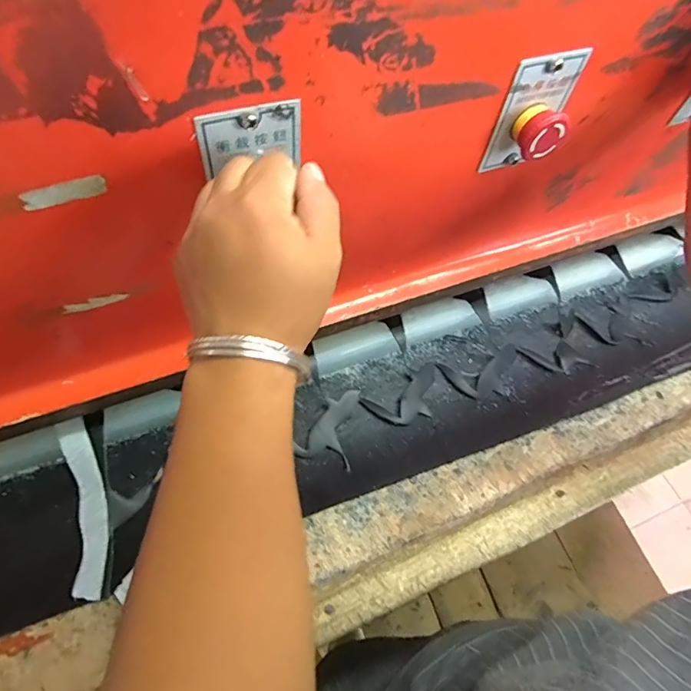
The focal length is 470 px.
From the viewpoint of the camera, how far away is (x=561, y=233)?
0.525 metres

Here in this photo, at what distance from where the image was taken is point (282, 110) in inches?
10.55

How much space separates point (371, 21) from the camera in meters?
0.247

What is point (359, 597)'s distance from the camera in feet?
1.203

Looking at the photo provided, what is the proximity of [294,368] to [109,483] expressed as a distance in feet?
0.976

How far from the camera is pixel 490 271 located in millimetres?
497

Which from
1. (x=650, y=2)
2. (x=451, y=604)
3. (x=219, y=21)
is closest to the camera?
(x=219, y=21)

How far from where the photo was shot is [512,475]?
46.6cm

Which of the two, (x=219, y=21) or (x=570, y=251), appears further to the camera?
(x=570, y=251)

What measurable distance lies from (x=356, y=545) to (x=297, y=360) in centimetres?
25.3

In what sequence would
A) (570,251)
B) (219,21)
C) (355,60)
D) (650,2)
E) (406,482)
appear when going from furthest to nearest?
(570,251) > (406,482) > (650,2) > (355,60) > (219,21)

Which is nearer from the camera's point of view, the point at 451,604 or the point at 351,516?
the point at 351,516

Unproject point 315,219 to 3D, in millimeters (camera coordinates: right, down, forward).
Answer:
(-16, -66, 248)

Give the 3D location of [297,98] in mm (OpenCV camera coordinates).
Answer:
(-27, -139, 266)

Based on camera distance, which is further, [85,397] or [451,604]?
[451,604]

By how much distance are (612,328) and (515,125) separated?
33.9cm

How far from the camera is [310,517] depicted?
43.1 cm

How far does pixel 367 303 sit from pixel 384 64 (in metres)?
0.224

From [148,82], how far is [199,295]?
104 millimetres

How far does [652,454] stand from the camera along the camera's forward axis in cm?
45.0

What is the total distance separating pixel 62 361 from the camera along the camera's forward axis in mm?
382

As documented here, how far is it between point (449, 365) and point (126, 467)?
1.164 ft

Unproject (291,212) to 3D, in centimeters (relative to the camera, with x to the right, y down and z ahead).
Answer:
(-2.7, -6.7, 23.5)
